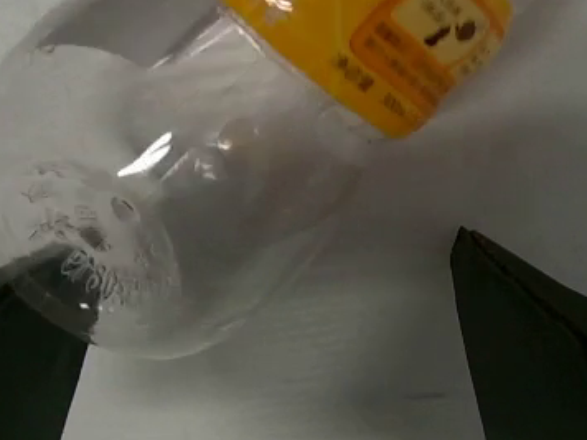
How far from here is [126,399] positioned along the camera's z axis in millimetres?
189

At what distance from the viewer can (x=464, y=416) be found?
0.166 m

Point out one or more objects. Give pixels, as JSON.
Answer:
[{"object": "clear bottle", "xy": [266, 53]}]

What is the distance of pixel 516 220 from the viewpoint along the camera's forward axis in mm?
145

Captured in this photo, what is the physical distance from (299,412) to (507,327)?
3.12 inches

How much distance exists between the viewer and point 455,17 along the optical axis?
0.091m

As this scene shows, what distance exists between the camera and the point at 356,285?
160 mm

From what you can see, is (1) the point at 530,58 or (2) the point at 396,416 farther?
(2) the point at 396,416

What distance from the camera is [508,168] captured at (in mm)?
142

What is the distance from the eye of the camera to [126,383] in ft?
0.615

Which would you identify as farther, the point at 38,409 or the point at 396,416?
the point at 396,416

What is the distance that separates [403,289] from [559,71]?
61mm

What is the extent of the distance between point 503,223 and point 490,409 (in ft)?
0.140

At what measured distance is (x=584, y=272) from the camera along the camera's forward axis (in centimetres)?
14.6

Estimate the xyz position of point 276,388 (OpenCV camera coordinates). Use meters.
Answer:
(-0.005, 0.045, 0.176)

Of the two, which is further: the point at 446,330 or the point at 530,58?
the point at 446,330

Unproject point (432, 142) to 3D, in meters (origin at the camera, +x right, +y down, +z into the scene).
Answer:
(0.031, -0.018, 0.144)

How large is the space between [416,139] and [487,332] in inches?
1.77
